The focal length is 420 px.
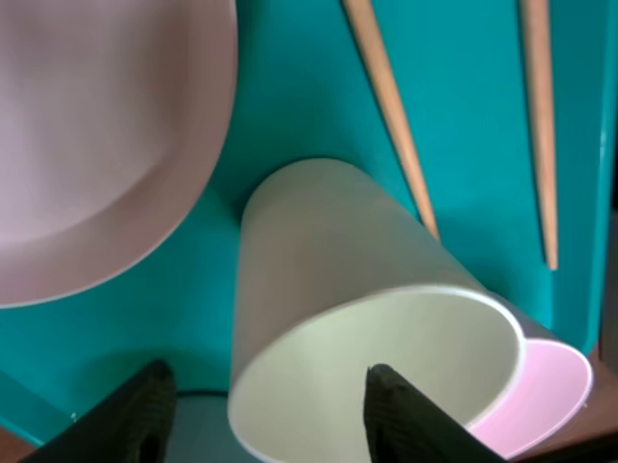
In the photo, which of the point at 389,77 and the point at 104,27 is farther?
the point at 389,77

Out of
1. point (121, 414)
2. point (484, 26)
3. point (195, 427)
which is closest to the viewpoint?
point (121, 414)

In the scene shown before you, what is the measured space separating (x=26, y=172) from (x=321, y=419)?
13.0 centimetres

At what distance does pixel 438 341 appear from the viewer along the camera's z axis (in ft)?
0.426

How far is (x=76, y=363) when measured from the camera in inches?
7.97

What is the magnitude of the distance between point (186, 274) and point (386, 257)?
11.3 centimetres

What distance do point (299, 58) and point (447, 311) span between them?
0.092 m

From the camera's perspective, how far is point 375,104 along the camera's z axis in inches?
5.97

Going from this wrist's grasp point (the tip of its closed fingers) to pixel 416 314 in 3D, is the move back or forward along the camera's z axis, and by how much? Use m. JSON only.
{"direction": "forward", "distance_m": 0.041}

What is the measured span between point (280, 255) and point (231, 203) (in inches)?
2.46

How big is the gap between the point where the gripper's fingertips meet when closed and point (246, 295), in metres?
0.024

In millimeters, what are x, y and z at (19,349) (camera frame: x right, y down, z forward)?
(-141, 57, 190)

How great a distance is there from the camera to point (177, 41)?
12.4 cm

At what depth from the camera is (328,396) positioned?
13.3cm

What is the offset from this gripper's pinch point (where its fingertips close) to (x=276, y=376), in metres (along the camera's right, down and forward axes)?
(0.000, 0.008, 0.026)

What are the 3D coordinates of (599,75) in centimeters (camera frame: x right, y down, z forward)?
(9.9, -5.3, 15.1)

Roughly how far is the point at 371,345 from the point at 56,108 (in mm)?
129

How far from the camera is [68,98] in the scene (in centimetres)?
12.8

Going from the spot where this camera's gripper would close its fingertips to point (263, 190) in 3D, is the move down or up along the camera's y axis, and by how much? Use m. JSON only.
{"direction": "up", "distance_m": 0.049}

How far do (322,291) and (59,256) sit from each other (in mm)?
116

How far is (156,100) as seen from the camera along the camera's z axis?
0.133 meters

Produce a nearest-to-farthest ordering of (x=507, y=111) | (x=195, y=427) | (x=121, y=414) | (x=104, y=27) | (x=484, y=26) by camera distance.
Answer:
(x=121, y=414) → (x=104, y=27) → (x=484, y=26) → (x=507, y=111) → (x=195, y=427)

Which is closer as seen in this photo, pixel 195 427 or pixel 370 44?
pixel 370 44

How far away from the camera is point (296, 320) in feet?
0.279

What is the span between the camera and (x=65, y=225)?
0.152 metres

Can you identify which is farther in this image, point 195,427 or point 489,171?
point 195,427

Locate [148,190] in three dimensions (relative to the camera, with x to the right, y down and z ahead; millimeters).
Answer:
(-58, -15, 146)
